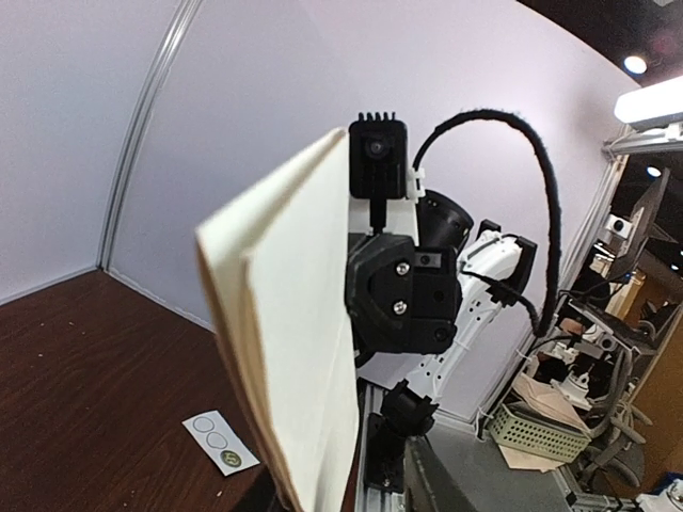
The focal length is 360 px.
**Distance of pixel (106, 29) from the lens?
A) 17.4 centimeters
B) 28.5 centimeters
C) 76.6 centimeters
D) 46.7 centimeters**
D

**Pixel (201, 489) and pixel (457, 238): which is further from the camera?
A) pixel (201, 489)
B) pixel (457, 238)**
A

**If I'm looking through this camera, how far away is pixel (346, 494)?
A) 9.5 centimeters
B) 16.1 centimeters
C) 46.4 centimeters
D) 27.4 centimeters**
C

**Find the depth of pixel (401, 490).
A) 20.4 centimeters
B) 13.0 centimeters
C) 32.0 centimeters
D) 50.3 centimeters**
D

**Is pixel (82, 466) less than 60 centimeters out from the lens?
A) No
B) Yes**
B

**What distance separates pixel (434, 365) from the camera?
A) 25.8 centimeters
B) 110.0 centimeters
C) 53.3 centimeters
D) 12.5 centimeters**
C

